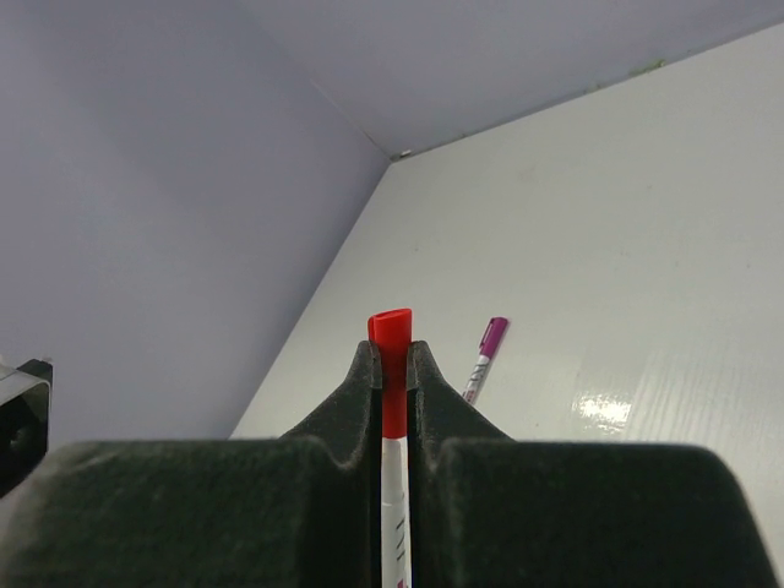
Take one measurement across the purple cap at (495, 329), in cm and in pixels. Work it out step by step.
Actual size: about 3.8 cm
Edges: (485, 354), (501, 317)
Apparent size = sqrt((501 - 485)^2 + (354 - 317)^2) = 40 px
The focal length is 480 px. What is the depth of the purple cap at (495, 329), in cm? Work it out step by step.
Depth = focal length * actual size / apparent size = 480 * 3.8 / 40 = 45.6 cm
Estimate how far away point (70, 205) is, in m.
0.65
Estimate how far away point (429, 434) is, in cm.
7.8
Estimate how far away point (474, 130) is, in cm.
77.3
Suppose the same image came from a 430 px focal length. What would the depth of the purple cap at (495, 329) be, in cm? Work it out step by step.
Depth = focal length * actual size / apparent size = 430 * 3.8 / 40 = 40.9 cm
